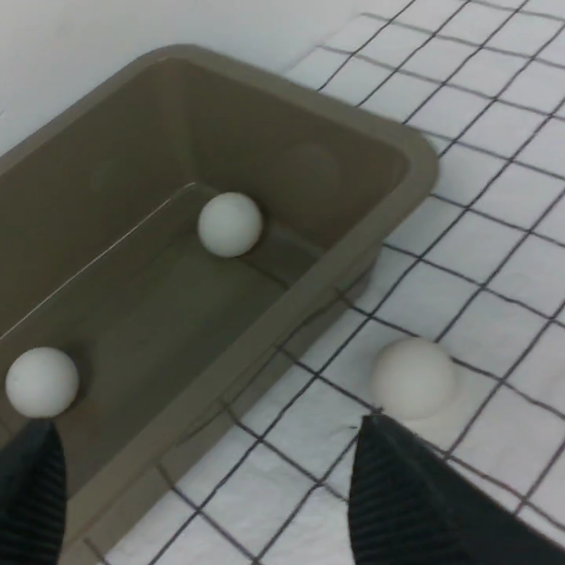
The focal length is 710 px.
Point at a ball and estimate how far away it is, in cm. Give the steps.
Pixel: (43, 383)
Endpoints: (5, 382), (78, 382)
Apparent span = 78 - 5 = 73 px
Physical span ~ 4.1 cm
Distance = focal length * physical span / apparent span = 710 * 4.1 / 73 = 39.9 cm
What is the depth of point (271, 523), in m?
0.345
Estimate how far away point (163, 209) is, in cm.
49.5
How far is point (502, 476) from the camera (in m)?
0.336
